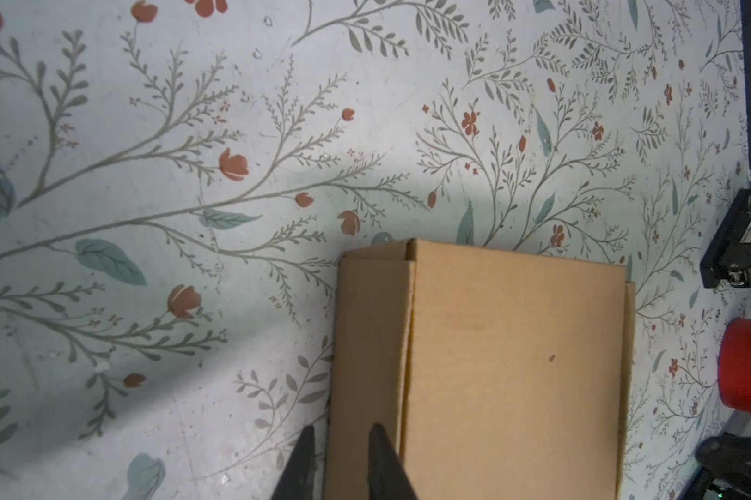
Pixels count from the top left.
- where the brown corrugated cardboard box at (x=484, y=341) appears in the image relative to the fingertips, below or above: above
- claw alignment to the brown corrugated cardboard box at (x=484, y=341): 5.3 cm right; 1.3 cm up
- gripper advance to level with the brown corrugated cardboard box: 2.8 cm
